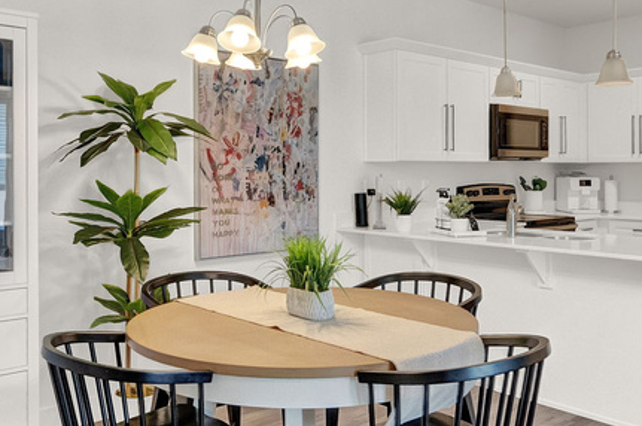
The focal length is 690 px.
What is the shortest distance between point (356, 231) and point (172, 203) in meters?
1.33

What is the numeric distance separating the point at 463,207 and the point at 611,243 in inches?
36.6

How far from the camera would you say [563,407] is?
381 centimetres

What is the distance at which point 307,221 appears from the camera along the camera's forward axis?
14.7ft

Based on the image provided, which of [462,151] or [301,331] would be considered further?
[462,151]

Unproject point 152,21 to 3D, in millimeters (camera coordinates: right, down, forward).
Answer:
(-922, -1054, 3711)

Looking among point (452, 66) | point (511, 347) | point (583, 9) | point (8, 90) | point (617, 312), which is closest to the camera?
point (511, 347)

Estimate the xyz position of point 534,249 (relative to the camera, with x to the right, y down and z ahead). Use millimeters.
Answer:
(1147, 188, 3741)

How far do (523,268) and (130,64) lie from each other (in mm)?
2453

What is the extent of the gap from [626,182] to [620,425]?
3495 millimetres

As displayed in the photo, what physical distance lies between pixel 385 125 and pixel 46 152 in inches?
89.9

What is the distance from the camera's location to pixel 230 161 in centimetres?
404

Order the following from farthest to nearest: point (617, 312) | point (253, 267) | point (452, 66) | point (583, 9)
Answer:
point (583, 9), point (452, 66), point (253, 267), point (617, 312)

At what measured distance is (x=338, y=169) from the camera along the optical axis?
4677 mm

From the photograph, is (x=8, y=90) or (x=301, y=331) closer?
(x=301, y=331)

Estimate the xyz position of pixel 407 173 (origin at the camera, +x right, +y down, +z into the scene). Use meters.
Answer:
(0.64, -0.31, 5.14)

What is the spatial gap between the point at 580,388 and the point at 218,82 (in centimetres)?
261

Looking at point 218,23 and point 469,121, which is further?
point 469,121

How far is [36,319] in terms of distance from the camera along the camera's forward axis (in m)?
2.97

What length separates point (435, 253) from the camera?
14.3ft

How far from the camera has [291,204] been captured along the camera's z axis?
4.37 m

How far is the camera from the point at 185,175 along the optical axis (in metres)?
3.86

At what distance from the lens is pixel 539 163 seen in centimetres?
651
